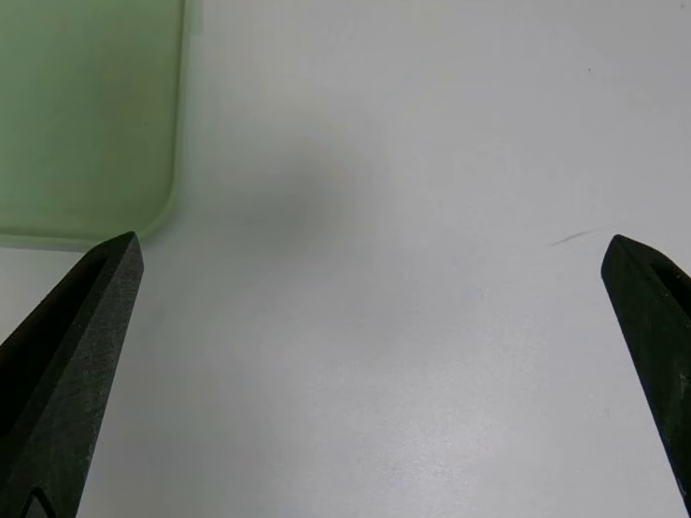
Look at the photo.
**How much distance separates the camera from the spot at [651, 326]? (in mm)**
102 millimetres.

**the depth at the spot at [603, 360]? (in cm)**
That's 30.8 centimetres.

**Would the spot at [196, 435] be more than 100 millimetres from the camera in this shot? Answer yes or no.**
yes

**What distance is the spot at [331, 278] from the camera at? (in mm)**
301 millimetres or so.

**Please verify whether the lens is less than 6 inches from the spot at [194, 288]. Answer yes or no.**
no

